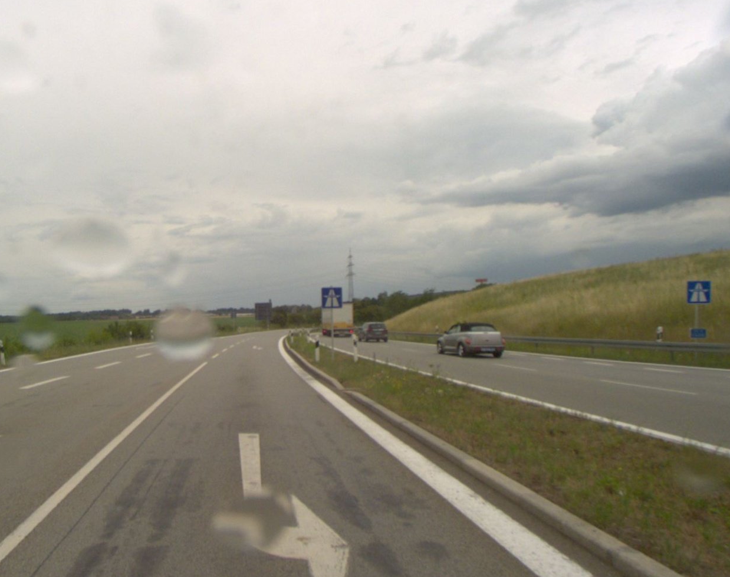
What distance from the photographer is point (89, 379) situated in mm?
14032

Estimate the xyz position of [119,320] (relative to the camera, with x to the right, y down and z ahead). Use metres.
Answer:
(-21.02, 2.55, 42.40)

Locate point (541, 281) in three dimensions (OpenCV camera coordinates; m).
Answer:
(17.37, -0.43, 63.40)

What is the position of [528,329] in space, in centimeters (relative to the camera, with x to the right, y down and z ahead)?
(1014, 289, 3948)

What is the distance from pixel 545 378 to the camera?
16.4m

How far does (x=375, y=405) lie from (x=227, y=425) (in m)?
3.09

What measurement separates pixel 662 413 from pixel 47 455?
31.8 feet

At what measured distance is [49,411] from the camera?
8676 millimetres

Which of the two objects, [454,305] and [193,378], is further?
[454,305]

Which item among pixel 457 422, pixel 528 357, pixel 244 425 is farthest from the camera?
pixel 528 357

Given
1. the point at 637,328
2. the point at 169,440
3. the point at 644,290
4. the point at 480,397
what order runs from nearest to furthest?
the point at 169,440
the point at 480,397
the point at 637,328
the point at 644,290

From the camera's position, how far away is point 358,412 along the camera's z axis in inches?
383

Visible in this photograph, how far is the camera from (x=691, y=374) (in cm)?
1842

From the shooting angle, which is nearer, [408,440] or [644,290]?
[408,440]

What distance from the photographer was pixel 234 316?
77307mm

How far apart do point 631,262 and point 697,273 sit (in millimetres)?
11868

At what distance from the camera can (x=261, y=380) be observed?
14618mm

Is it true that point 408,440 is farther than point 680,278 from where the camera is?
No

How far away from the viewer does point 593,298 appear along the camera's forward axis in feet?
143

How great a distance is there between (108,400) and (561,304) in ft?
128

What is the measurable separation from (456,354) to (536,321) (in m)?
13.9

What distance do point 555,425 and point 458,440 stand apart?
1.47 metres

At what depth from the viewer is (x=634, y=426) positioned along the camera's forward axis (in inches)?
347
